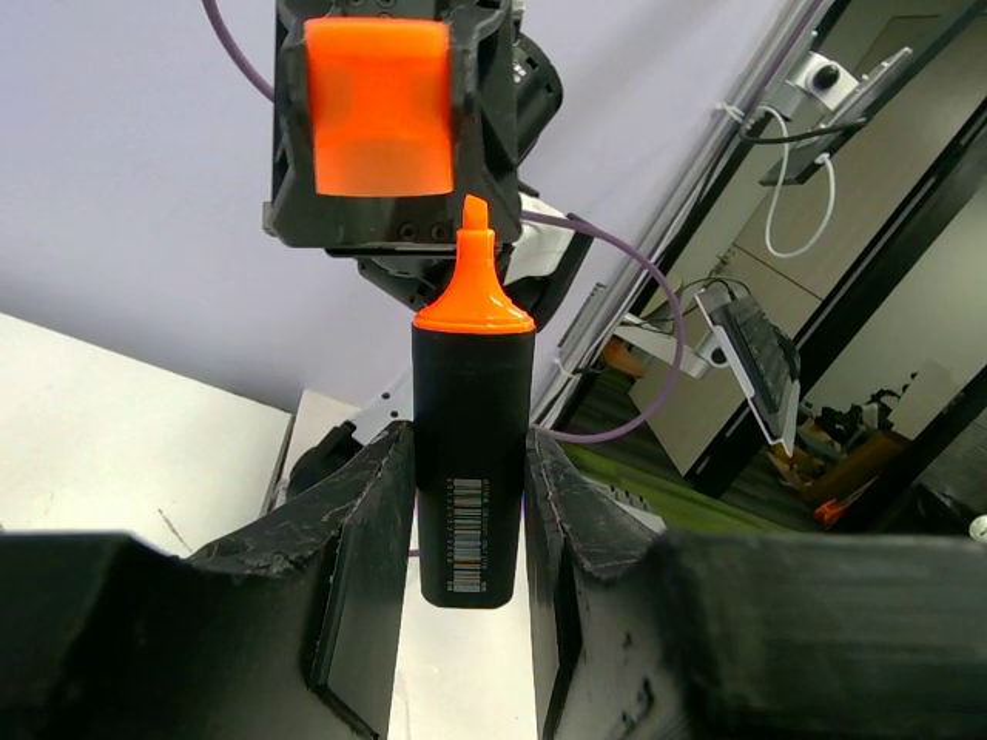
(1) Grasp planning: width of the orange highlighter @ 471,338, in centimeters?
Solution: I'd estimate 2.6 cm.
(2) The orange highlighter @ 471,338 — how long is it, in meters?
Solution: 0.097 m.
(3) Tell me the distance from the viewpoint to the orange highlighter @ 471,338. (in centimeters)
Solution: Looks like 12.8 cm.
